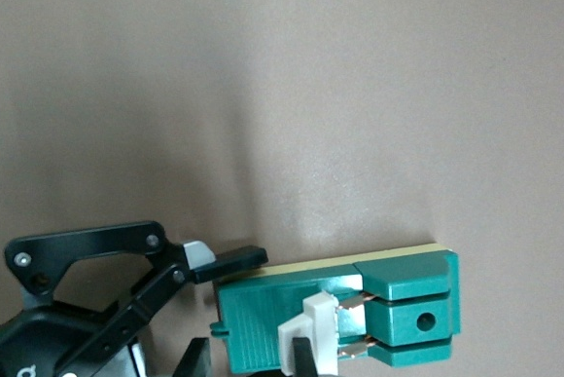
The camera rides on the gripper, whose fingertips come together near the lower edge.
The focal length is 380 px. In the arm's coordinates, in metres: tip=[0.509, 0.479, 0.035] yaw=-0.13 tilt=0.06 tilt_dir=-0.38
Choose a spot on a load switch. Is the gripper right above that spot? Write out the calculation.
Load switch: pixel (405, 285)
Where the gripper would land: (246, 347)
Offset right in the picture ≈ 0.069 m
Offset up in the picture ≈ 0.034 m
Picture right, in the arm's axes = (cos(yaw), sin(yaw)) = (cos(-0.13), sin(-0.13)) = (0.992, -0.130)
Picture up, in the arm's axes = (-sin(yaw), cos(yaw)) = (0.130, 0.992)
Move = offset right × picture right + offset up × picture up = 0.069 × (0.992, -0.130) + 0.034 × (0.130, 0.992) = (0.073, 0.025) m
New position = tip + move = (0.509, 0.479) + (0.073, 0.025) = (0.582, 0.504) m
Length of the move = √(0.073² + 0.025²) = 0.077 m
Lined up (within 0.02 m)? 0.077 ≥ 0.02, so no
